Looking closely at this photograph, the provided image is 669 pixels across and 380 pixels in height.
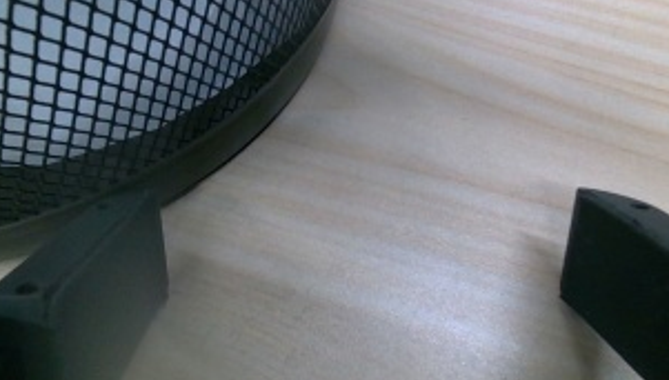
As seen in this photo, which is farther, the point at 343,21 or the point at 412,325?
the point at 343,21

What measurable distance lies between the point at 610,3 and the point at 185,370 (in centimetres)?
18.4

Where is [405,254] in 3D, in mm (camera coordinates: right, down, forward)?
(19, 17, 131)

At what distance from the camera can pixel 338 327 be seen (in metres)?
0.122

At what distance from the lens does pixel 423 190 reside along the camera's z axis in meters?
0.141

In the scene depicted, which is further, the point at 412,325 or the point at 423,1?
the point at 423,1

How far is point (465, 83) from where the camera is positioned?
158 millimetres

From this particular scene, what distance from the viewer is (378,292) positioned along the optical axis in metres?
0.127

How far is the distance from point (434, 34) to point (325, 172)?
66mm

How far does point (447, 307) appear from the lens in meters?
0.125

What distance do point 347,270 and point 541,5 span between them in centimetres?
12.1

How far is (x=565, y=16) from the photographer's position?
0.171 metres

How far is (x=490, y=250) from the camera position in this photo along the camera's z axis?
0.132m

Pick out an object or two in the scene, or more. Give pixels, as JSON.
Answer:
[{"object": "black mesh bin", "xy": [76, 63]}]

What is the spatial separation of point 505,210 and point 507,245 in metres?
0.011

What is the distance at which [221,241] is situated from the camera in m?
0.134

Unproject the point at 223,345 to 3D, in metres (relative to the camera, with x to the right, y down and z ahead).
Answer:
(-0.028, 0.039, 0.121)
